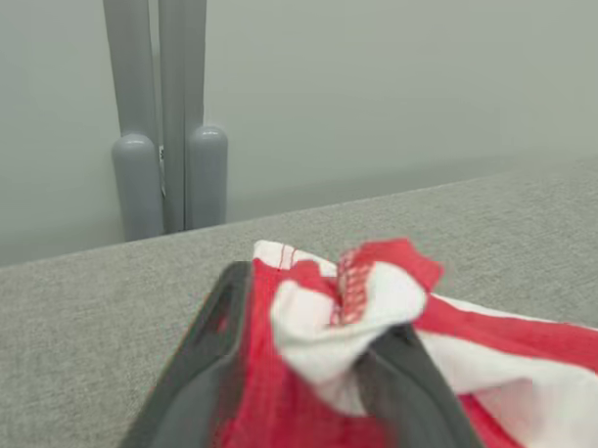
Q: how far away is the spot at <142, 112> from the camera in this shot
Report lengths in meters.
A: 0.427
Q: Let me check the distance from the spot at <220, 3> to the spot at <540, 281>. Report lengths in meters.
A: 0.318
Q: depth of the spot at <220, 3>
Report lengths in meters.
A: 0.389
Q: Guess how far the spot at <74, 49> is from the lens. Report lengths in meters.
A: 0.367
Q: how far away is the spot at <111, 276> from the camera in this shot
Report lengths in meters.
A: 0.172
